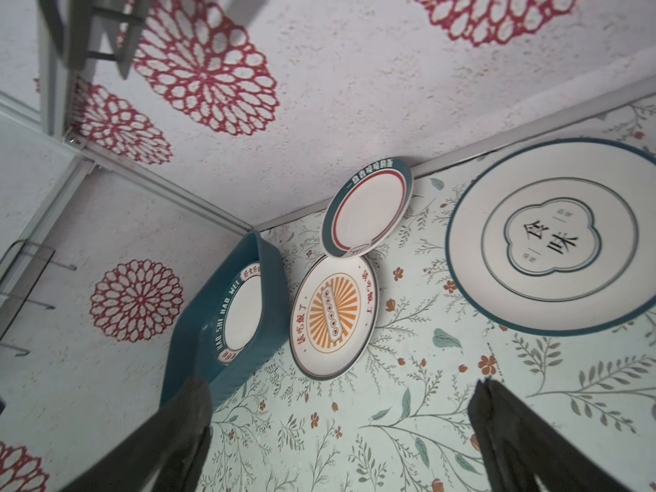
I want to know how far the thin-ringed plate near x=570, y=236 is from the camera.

It's 9.1 in away.

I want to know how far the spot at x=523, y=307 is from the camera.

It's 9.3 in away.

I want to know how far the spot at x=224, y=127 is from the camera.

It's 18.8 in away.

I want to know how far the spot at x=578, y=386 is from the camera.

It's 7.8 in away.

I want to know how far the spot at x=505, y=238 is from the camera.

It's 10.7 in away.

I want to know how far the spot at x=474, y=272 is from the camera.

It's 11.0 in away.

